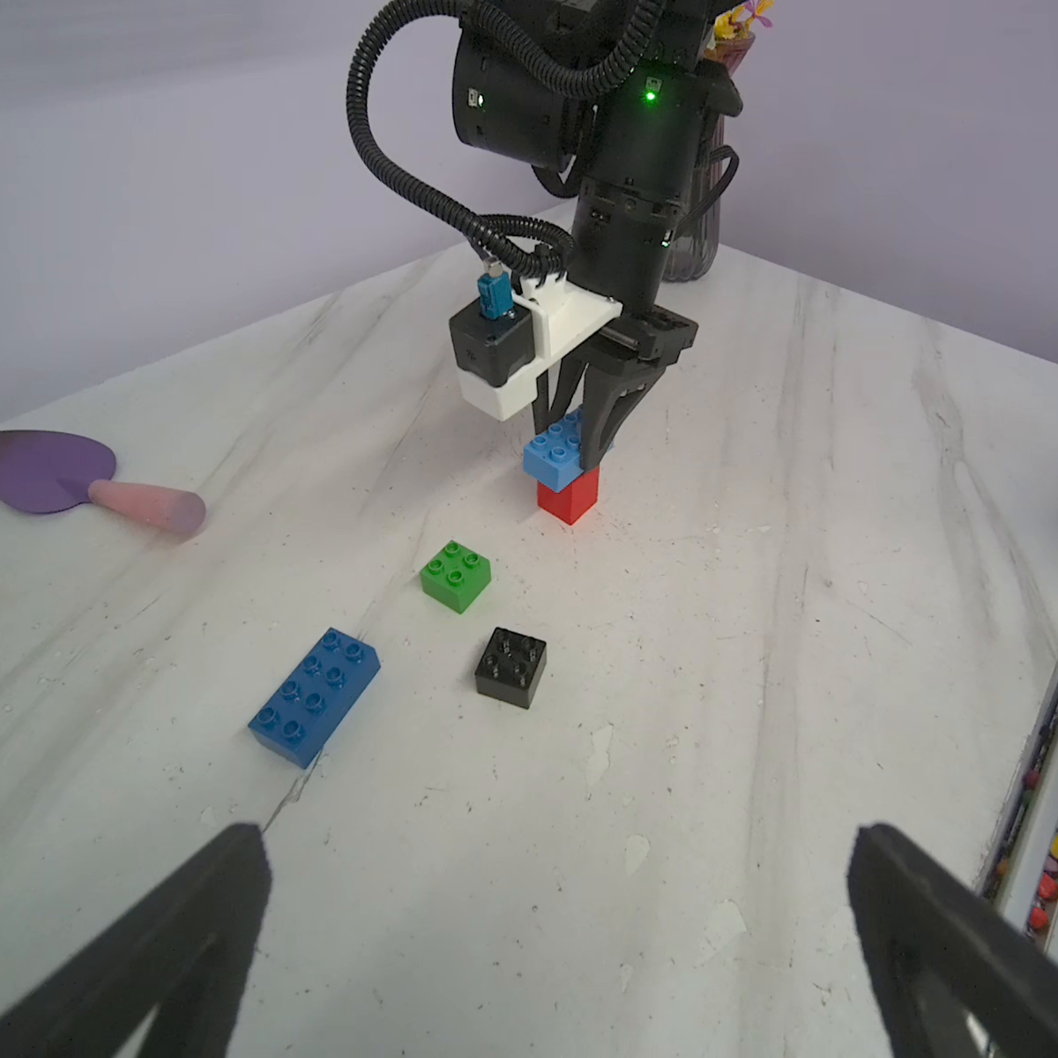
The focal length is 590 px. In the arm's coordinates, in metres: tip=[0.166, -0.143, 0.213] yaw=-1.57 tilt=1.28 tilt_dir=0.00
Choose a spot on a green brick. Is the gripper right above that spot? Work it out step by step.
Green brick: pixel (454, 578)
Spot straight below the gripper: (567, 1055)
Error right in the picture ~ -0.071 m
Error up in the picture ~ 0.214 m
Picture right, in the arm's axes = (cos(yaw), sin(yaw)) = (cos(-1.57), sin(-1.57)) = (0.001, -1.000)
Picture up, in the arm's axes = (-sin(yaw), cos(yaw)) = (1.000, 0.001)
Move = error right * picture right + error up * picture up = -0.071 * (0.001, -1.000) + 0.214 * (1.000, 0.001) = (0.214, 0.071) m
Target = tip + move = (0.166, -0.143) + (0.214, 0.071) = (0.380, -0.072) m
Distance to move = sqrt(0.214**2 + 0.071**2) = 0.225 m
Lined up (within 0.02 m)? 0.225 >= 0.02, so no
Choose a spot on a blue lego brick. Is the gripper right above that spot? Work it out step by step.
Blue lego brick: pixel (301, 714)
Spot straight below the gripper: (567, 1055)
Error right in the picture ~ -0.140 m
Error up in the picture ~ 0.127 m
Picture right, in the arm's axes = (cos(yaw), sin(yaw)) = (cos(-1.57), sin(-1.57)) = (0.001, -1.000)
Picture up, in the arm's axes = (-sin(yaw), cos(yaw)) = (1.000, 0.001)
Move = error right * picture right + error up * picture up = -0.140 * (0.001, -1.000) + 0.127 * (1.000, 0.001) = (0.127, 0.140) m
Target = tip + move = (0.166, -0.143) + (0.127, 0.140) = (0.293, -0.003) m
Distance to move = sqrt(0.127**2 + 0.140**2) = 0.189 m
Lined up (within 0.02 m)? 0.189 >= 0.02, so no
